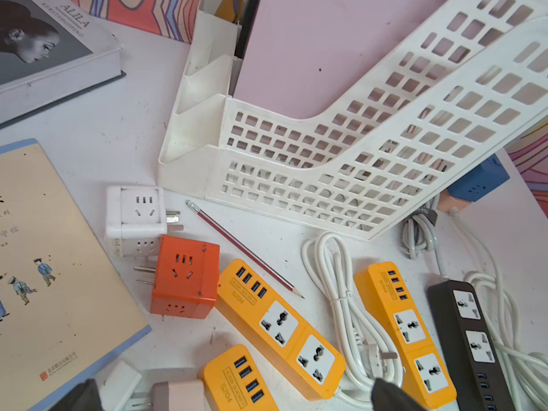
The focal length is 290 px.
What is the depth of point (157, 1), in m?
0.51
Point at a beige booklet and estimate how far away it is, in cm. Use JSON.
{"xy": [16, 305], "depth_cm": 26.9}
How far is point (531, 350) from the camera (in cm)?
42.2
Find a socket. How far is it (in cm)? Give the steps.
Location: (252, 305)
Endpoints: (260, 351), (298, 313)
Size in the image = √((298 − 260)² + (351 − 313)²) = 54 px
Real size ≈ 5.6 cm
Distance from the camera = focal length × real size ÷ size in the image = 290 × 5.6 ÷ 54 = 30.1 cm
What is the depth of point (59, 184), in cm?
33.4
